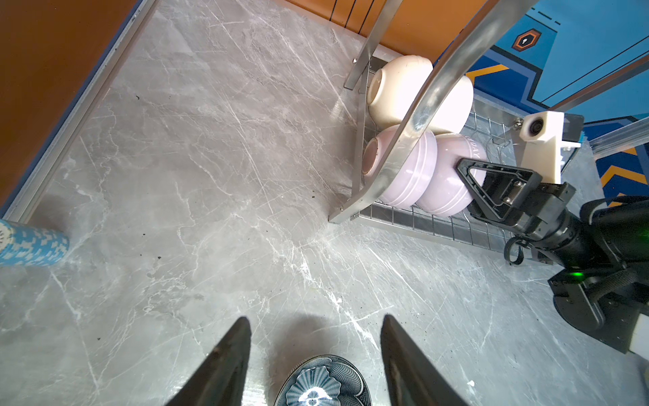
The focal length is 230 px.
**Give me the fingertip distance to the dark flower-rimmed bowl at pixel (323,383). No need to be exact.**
approx. 25cm

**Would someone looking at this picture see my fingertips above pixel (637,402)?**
yes

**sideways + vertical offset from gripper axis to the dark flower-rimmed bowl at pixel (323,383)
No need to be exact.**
right by 1cm, down by 23cm

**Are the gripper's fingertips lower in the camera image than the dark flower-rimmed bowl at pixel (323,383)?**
no

